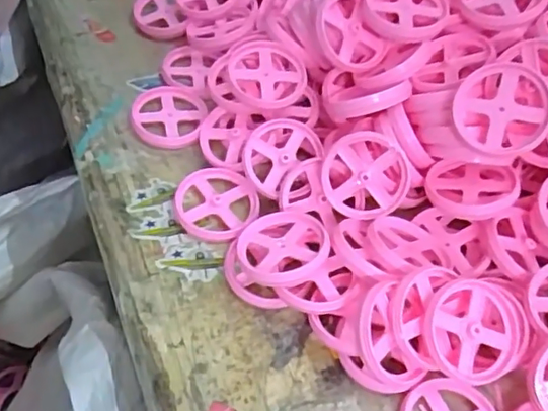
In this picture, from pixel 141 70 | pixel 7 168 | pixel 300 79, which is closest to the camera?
pixel 300 79

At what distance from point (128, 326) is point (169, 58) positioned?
27.8 cm

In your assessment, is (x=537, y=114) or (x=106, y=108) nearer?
(x=537, y=114)

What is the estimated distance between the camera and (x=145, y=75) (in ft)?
1.785

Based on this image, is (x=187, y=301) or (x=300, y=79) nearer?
(x=187, y=301)

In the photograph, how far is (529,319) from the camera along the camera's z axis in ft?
1.274

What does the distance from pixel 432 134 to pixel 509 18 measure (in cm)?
11.1

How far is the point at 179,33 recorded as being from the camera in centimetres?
57.6

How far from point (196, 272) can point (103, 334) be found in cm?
8.5

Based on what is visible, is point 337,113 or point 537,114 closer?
point 537,114

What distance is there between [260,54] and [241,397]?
0.925 ft

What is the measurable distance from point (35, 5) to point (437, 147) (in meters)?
0.431

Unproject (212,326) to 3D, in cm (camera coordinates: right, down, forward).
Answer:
(-4.2, 8.3, 39.8)

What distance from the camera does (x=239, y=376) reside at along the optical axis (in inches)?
14.90

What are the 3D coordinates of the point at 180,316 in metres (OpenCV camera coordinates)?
(-0.064, 0.076, 0.400)

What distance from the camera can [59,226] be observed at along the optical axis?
2.161ft

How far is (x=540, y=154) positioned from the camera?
1.445ft

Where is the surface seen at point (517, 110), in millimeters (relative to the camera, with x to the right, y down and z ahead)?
(167, -65, 400)

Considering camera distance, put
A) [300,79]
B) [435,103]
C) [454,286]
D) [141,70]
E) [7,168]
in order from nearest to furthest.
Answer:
[454,286], [435,103], [300,79], [141,70], [7,168]

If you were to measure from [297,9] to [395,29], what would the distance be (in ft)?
0.429

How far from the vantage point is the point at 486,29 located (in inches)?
18.36

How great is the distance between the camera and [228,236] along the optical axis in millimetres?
437

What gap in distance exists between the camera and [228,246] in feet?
1.419
